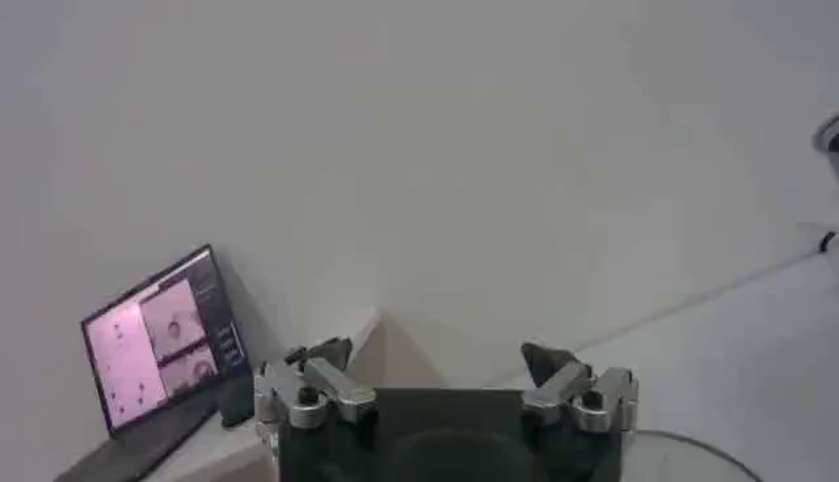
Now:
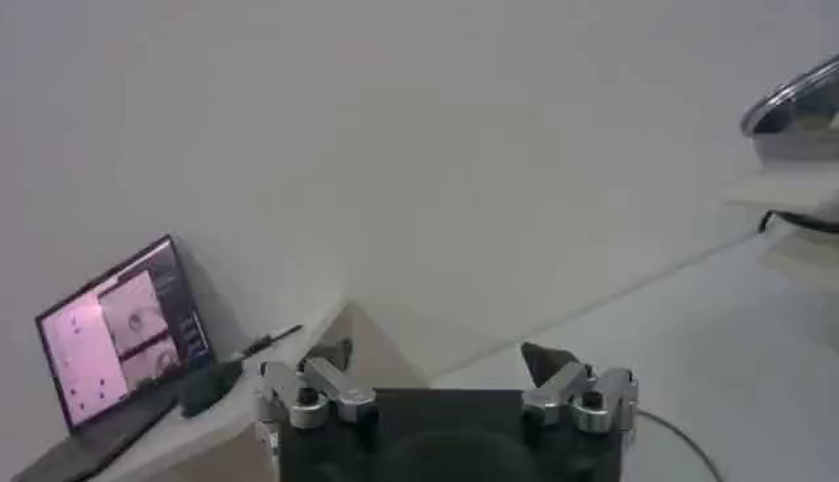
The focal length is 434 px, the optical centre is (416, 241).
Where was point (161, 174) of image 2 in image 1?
[204, 186]
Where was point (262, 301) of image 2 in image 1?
[297, 312]
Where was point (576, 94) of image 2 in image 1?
[619, 110]
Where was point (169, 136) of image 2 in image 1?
[213, 149]
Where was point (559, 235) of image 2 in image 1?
[599, 252]
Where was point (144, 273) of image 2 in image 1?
[184, 280]
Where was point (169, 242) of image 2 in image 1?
[209, 252]
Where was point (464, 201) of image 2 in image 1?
[502, 216]
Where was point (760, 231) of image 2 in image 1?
[821, 251]
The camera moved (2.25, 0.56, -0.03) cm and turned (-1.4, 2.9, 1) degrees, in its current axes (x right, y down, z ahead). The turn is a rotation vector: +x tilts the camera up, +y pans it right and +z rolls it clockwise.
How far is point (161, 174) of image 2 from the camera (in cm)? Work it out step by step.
Match in image 1: (204, 186)
Lens distortion: small
With the camera's turn undone = (204, 186) rotated by (1.4, -2.9, -1) degrees = (174, 178)
Disparity in x = 174 - 161 = 13 px
Pixels from centre = 174 - 416 = -242 px
Depth = (focal length * move right - pixels from centre * move ahead) / disparity = (434 * 2.25 - (-242) * (-0.03)) / 13 = (976.5 - 7.26) / 13 = 969.24 / 13 = 74.6 cm
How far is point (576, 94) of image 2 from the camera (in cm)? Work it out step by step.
Match in image 1: (619, 110)
Lens distortion: small
With the camera's turn undone = (619, 110) rotated by (1.4, -2.9, -1) degrees = (592, 98)
Disparity in x = 592 - 576 = 16 px
Pixels from centre = 592 - 416 = 176 px
Depth = (focal length * move right - pixels from centre * move ahead) / disparity = (434 * 2.25 - 176 * (-0.03)) / 16 = (976.5 - (-5.28)) / 16 = 981.78 / 16 = 61.4 cm
